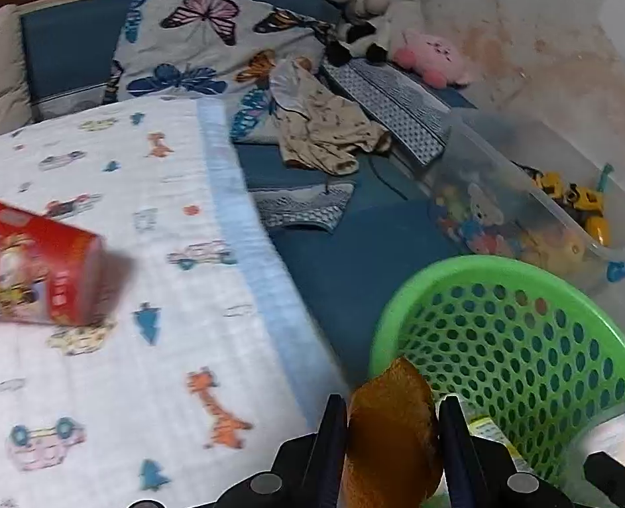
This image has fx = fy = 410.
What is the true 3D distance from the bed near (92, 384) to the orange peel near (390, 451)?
Best guess: 183 mm.
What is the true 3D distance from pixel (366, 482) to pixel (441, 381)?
Best guess: 348 mm.
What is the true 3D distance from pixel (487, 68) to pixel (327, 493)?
Best guess: 1135 mm.
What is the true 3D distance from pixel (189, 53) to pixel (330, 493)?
Best guess: 1087 mm.
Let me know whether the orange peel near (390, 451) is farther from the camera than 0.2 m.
No
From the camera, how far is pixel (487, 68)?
Estimated at 954 mm.
